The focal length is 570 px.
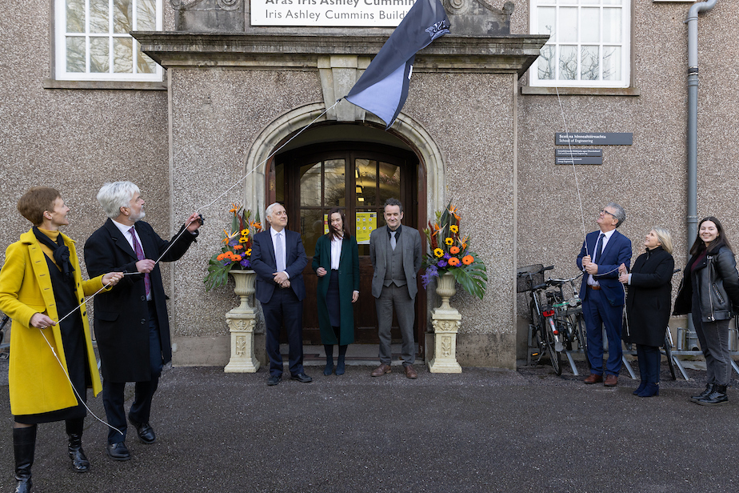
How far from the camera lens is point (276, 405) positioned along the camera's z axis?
17.4 ft

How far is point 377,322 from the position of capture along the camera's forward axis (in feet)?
27.3

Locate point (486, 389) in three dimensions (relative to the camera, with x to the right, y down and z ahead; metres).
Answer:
(1.21, 1.47, 5.83)

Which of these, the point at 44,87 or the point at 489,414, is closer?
the point at 489,414

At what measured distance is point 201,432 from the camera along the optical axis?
460 centimetres

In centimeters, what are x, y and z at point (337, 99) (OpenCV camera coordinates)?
(-36, -172, 679)

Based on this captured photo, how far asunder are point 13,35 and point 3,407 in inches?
200

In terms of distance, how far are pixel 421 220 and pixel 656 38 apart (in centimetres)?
425

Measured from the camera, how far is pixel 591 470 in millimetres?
3688

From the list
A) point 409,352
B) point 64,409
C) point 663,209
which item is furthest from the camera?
point 663,209

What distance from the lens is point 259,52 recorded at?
669cm

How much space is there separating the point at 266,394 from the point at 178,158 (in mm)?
2977

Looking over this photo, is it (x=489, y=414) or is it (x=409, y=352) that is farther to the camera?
(x=409, y=352)

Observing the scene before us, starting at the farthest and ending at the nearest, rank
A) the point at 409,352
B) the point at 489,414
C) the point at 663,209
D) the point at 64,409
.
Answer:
the point at 663,209
the point at 409,352
the point at 489,414
the point at 64,409

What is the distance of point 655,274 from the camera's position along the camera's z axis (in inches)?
208

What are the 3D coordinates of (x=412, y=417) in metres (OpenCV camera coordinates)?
(0.37, 1.47, 4.90)

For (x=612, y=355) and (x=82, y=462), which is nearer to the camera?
(x=82, y=462)

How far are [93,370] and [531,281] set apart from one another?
4.81 m

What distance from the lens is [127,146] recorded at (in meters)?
7.79

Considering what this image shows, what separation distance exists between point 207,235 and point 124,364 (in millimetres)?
3036

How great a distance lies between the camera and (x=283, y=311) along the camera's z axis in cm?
618

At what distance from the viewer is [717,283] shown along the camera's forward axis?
510 cm

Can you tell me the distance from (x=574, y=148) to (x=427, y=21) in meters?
2.75
